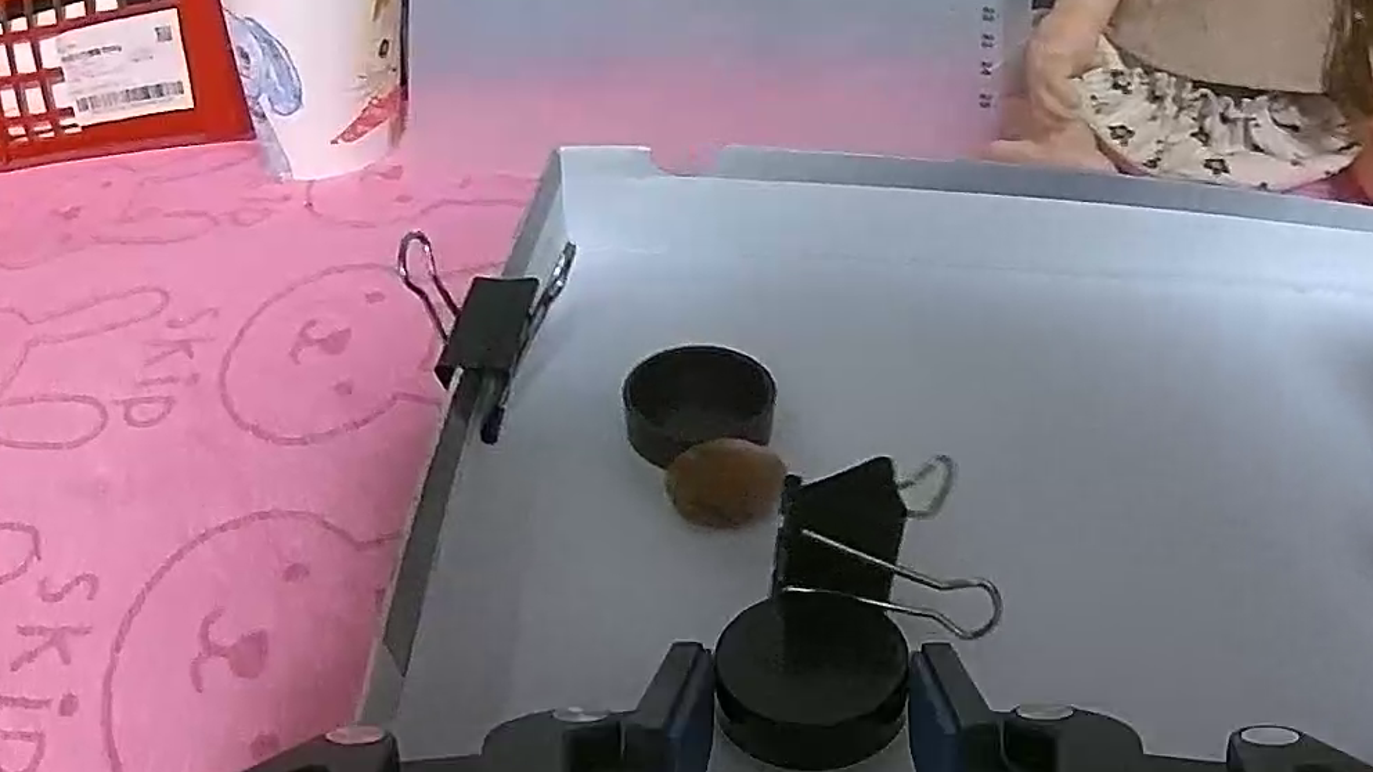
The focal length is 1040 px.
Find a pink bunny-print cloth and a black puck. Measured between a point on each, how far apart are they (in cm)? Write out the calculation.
Pink bunny-print cloth: at (72, 455), depth ~ 21.0 cm
Black puck: at (810, 674), depth ~ 16.4 cm
Difference in the image plane ~ 18.8 cm
Depth difference = 21.0 - 16.4 = 4.6 cm
Distance = sqrt(difference in the image plane**2 + depth difference**2) = sqrt(18.8**2 + 4.6**2) = 19.4 cm
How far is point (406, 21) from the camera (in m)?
0.326
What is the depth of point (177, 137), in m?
0.354
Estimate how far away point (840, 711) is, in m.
0.159
